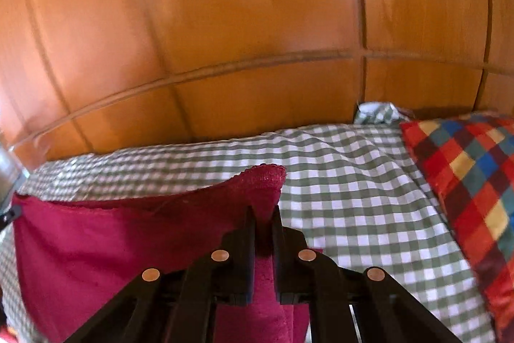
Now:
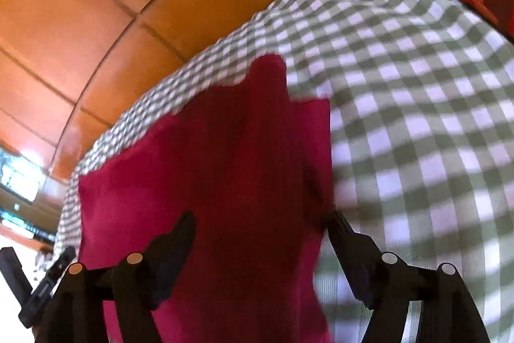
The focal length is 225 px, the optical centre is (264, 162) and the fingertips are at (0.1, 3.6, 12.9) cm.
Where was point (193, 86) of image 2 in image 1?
[198, 170]
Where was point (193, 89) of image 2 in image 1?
[198, 173]
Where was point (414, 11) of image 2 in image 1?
[395, 190]
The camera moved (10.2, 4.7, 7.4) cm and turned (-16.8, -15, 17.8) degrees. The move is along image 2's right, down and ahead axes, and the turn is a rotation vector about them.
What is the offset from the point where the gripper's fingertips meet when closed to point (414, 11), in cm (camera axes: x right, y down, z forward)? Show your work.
In image 1: (395, 190)
Lens distortion: too large to triangulate
Estimated depth: about 14.7 cm
Right of the camera: about 14.9 cm
Down from the camera: about -15.0 cm
From the fingertips = (right, down, depth) - fingertips = (14.9, -15.0, 14.7) - (0.1, 3.6, 12.9) = (14.8, -18.6, 1.8) cm
Would closing now pinch that exact spot? no
